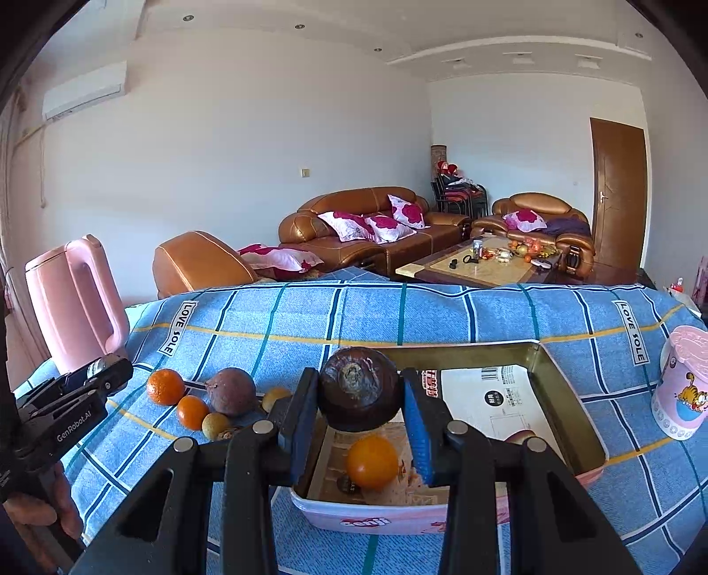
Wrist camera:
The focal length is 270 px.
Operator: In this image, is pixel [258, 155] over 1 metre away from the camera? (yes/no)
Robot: Yes
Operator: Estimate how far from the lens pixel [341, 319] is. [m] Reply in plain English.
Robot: Somewhere near 0.31 metres.
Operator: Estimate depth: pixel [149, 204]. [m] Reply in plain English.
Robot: Depth: 1.55 metres.
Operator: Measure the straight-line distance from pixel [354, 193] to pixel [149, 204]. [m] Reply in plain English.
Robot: Looks like 2.00 metres.
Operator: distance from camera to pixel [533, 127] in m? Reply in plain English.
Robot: Its depth is about 2.64 metres.
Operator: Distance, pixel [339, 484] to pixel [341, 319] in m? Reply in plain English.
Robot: I get 0.18 metres.
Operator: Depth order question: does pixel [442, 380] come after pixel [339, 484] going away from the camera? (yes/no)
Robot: Yes
